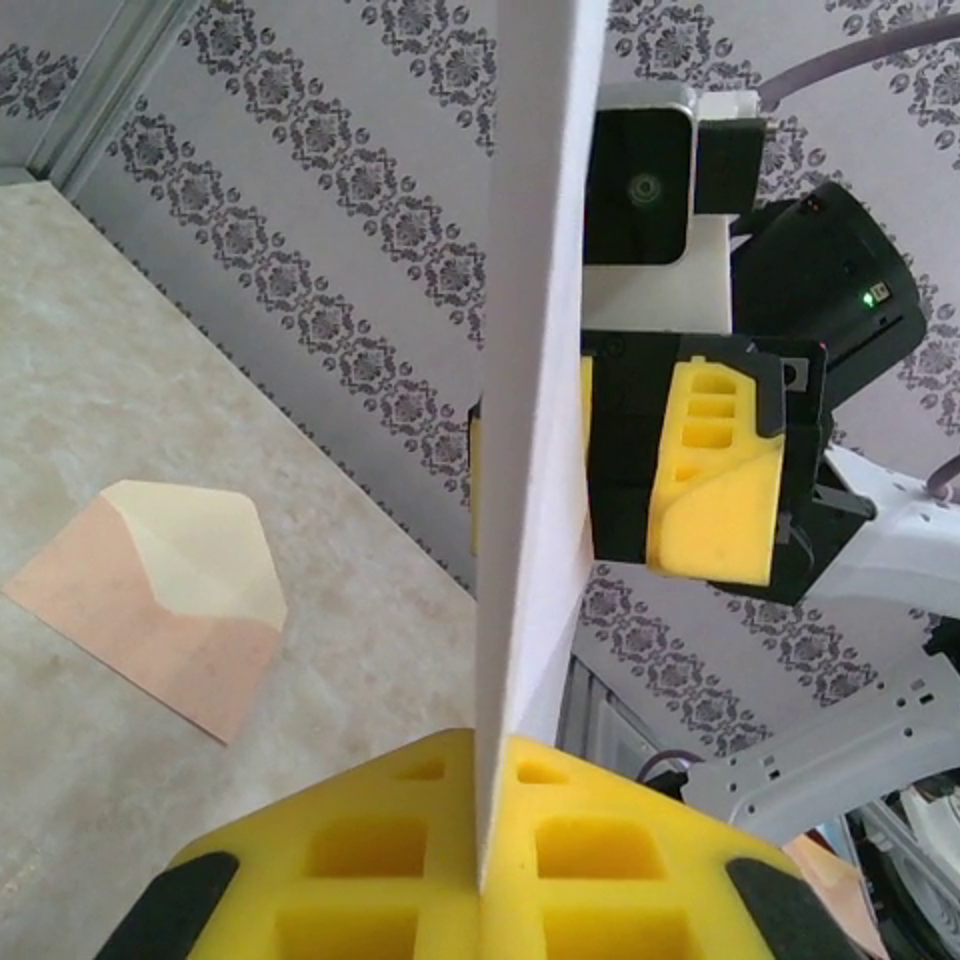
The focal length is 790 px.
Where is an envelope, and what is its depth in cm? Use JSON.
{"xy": [161, 581], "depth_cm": 53.0}
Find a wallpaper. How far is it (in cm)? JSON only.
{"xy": [291, 179], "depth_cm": 75.5}
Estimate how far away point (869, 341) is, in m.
0.28
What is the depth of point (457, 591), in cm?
79.9
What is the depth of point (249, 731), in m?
0.50
